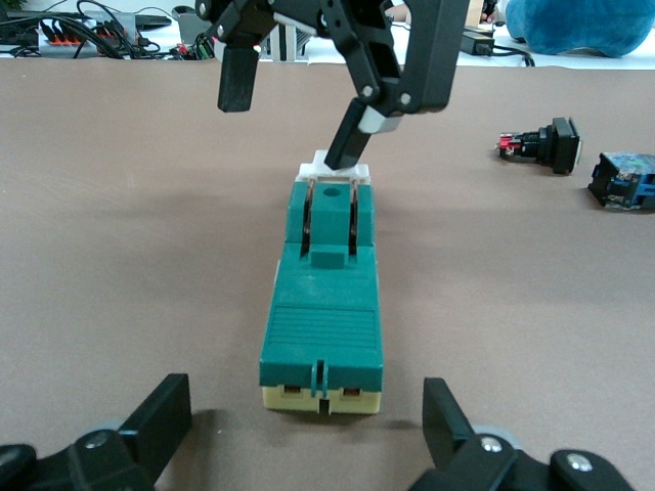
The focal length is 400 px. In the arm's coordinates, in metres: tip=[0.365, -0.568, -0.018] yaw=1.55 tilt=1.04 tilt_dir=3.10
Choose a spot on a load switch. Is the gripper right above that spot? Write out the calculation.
Load switch: pixel (324, 298)
Going straight down, the gripper lands at: (305, 399)
Offset right in the picture ≈ 0.007 m
Offset up in the picture ≈ 0.021 m
Picture right, in the arm's axes = (cos(yaw), sin(yaw)) = (cos(1.55), sin(1.55)) = (0.021, 1.000)
Picture up, in the arm's axes = (-sin(yaw), cos(yaw)) = (-1.000, 0.021)
Move = offset right · picture right + offset up · picture up = 0.007 · (0.021, 1.000) + 0.021 · (-1.000, 0.021) = (-0.021, 0.007) m
Goal = tip + move = (0.365, -0.568) + (-0.021, 0.007) = (0.344, -0.561) m
Length of the move = √((-0.021)² + 0.007²) = 0.022 m
Lined up (within 0.02 m)? 0.022 ≥ 0.02, so no
